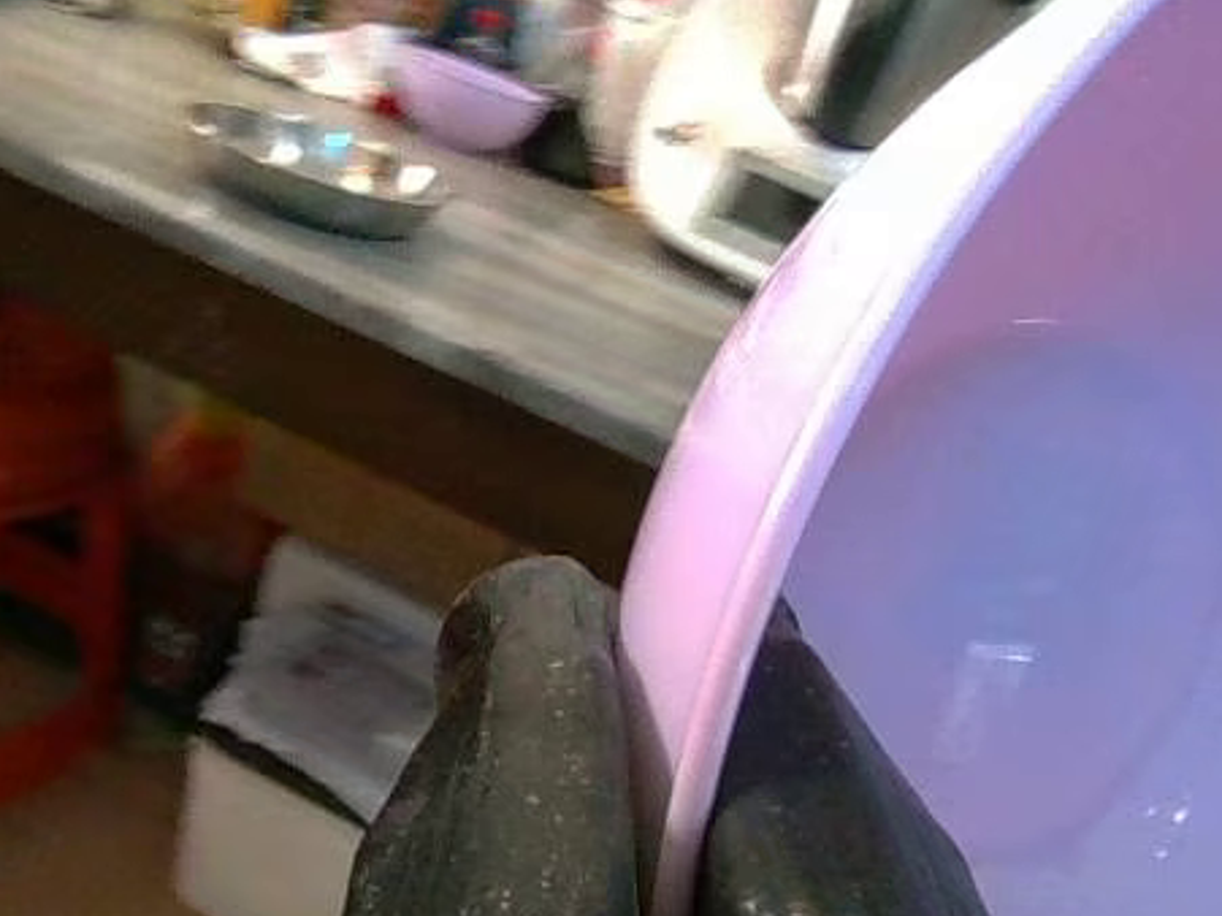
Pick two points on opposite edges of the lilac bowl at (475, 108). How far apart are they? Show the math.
Real size ≈ 12.7 cm
Edge pixels: (397, 76), (529, 131)
Apparent size = √((529 − 397)² + (131 − 76)²) = 143 px
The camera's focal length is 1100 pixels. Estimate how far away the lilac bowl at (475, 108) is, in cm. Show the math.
Distance from the camera = focal length × real size / apparent size = 1100 × 12.7 / 143 = 97.7 cm
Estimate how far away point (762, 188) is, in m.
0.847
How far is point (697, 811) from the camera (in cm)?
6.4
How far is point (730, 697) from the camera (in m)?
0.065
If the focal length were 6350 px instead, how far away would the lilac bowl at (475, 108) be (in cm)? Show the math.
Distance from the camera = focal length × real size / apparent size = 6350 × 12.7 / 143 = 564.0 cm
